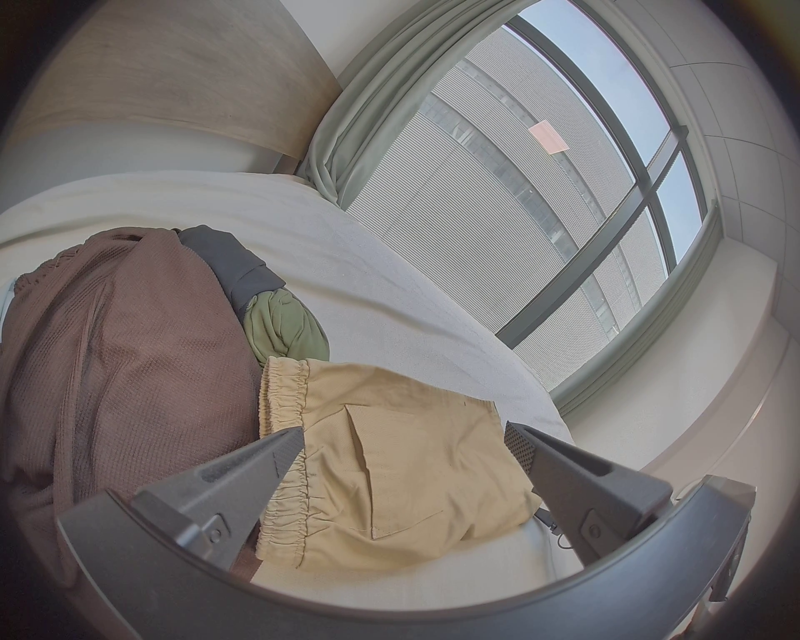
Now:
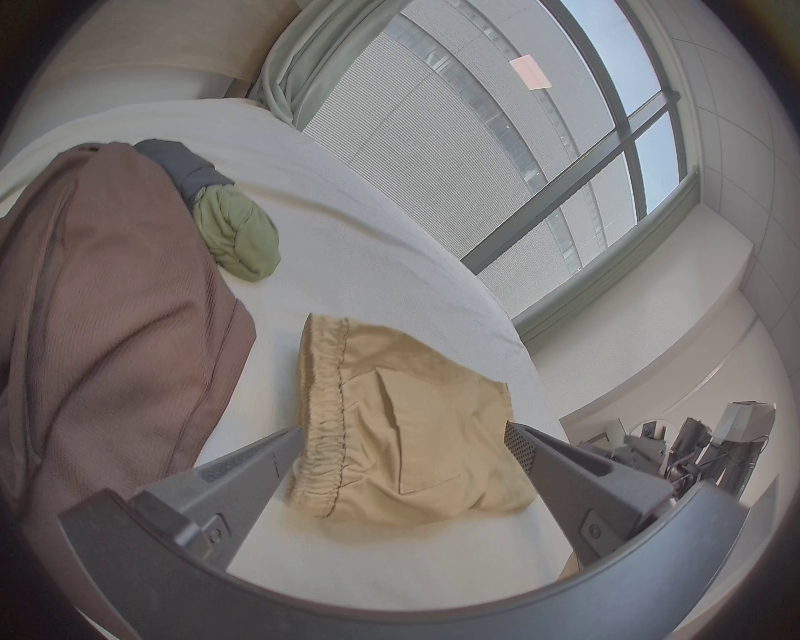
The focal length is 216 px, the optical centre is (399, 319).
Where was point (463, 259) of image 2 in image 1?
[498, 332]
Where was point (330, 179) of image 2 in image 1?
[373, 264]
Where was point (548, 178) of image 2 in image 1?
[578, 243]
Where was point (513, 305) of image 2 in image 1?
[551, 377]
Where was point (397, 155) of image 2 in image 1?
[433, 233]
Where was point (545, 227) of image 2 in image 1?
[579, 293]
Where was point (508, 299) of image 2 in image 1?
[545, 369]
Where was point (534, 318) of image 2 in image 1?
[574, 388]
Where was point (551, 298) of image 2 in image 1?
[590, 365]
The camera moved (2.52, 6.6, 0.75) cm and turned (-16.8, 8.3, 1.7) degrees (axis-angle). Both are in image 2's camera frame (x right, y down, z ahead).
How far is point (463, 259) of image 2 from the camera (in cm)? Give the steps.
In image 1: (498, 332)
Lens distortion: small
With the camera's turn undone = (498, 332) rotated by (16.8, -8.3, -1.7) degrees = (464, 266)
Shift in y = 266 - 259 = 7 px, too small to triangulate
Depth ≈ 149.0 cm
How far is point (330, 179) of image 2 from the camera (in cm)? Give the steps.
In image 1: (373, 264)
Lens distortion: too large to triangulate
Depth ≈ 55.6 cm
